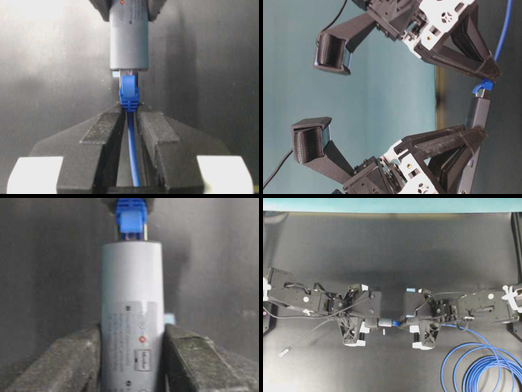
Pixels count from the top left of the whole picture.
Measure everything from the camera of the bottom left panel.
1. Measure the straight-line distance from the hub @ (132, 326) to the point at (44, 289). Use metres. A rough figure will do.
About 0.07 m
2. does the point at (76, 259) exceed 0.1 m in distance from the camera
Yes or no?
Yes
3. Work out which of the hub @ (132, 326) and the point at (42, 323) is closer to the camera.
The hub @ (132, 326)
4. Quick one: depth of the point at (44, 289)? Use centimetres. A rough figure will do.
About 20 cm
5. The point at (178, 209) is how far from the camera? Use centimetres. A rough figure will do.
About 20 cm
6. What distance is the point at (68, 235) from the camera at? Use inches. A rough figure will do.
About 8 in
